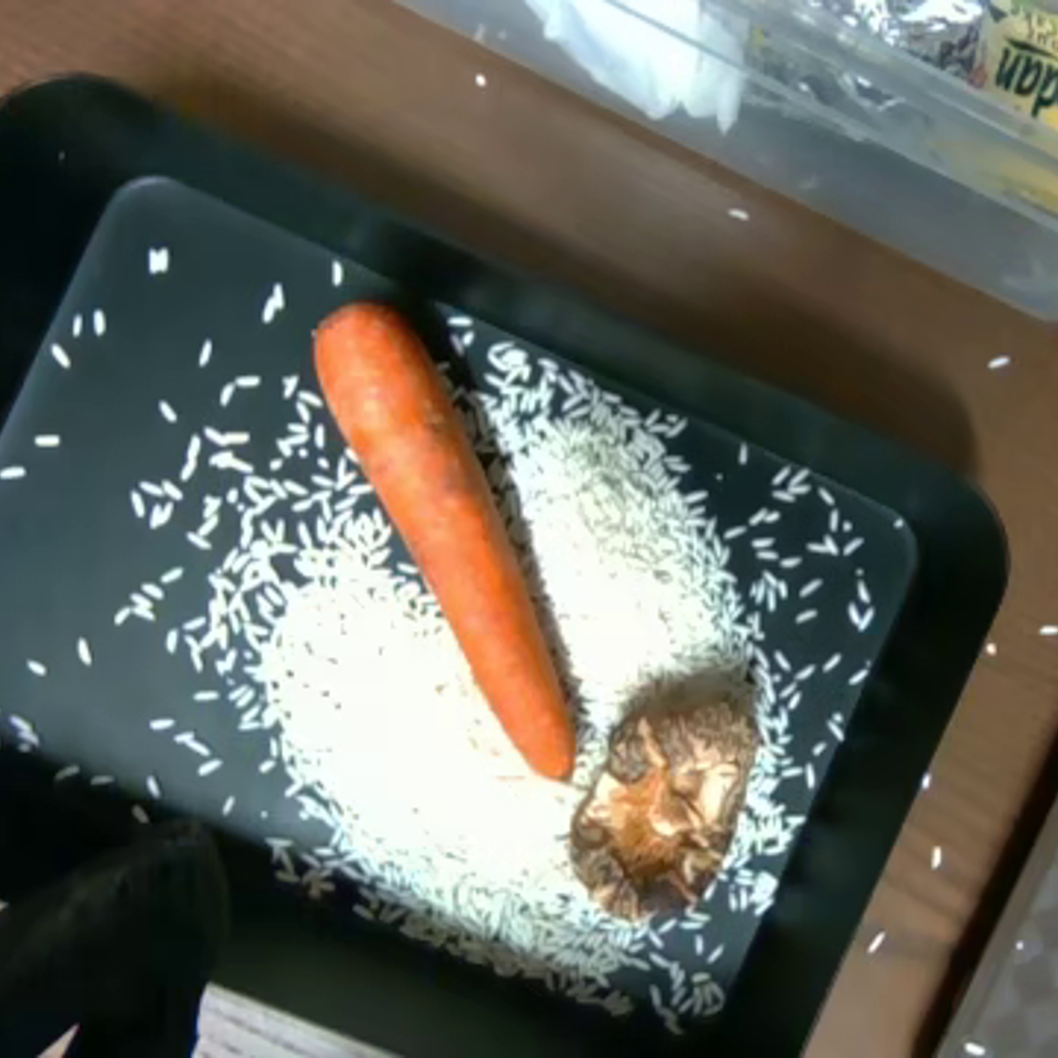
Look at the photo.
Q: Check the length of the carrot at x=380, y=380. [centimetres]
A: 13.3 cm
